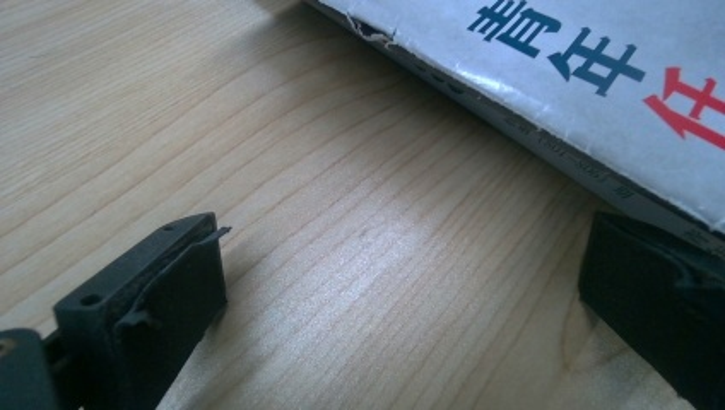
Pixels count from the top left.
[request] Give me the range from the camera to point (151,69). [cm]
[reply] 13.2
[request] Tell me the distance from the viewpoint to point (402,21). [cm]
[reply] 10.4
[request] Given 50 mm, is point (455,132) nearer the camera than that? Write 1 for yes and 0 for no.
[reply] 0
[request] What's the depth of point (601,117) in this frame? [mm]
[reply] 82
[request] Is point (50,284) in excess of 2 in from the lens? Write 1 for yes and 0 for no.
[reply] 1
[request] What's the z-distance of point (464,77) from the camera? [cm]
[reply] 9.4
